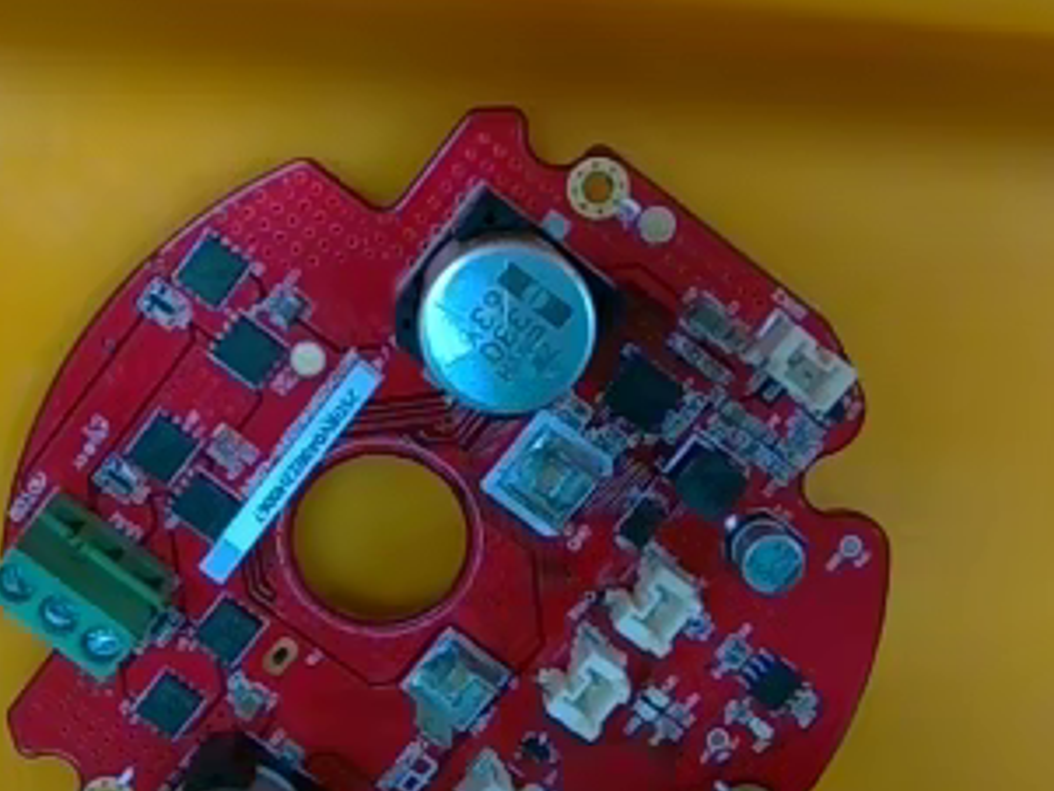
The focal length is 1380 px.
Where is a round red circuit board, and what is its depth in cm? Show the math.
Position in the image: (449, 540)
Endpoints: (279, 768), (713, 232)
Span in pixels = √((713 − 279)² + (768 − 232)²) = 690 px
True span ≈ 7.4 cm
Depth = focal length × true span / span in pixels = 1380 × 7.4 / 690 = 14.8 cm
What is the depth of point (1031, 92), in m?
0.14
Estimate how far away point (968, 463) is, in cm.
15.6
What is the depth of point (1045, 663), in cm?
16.5
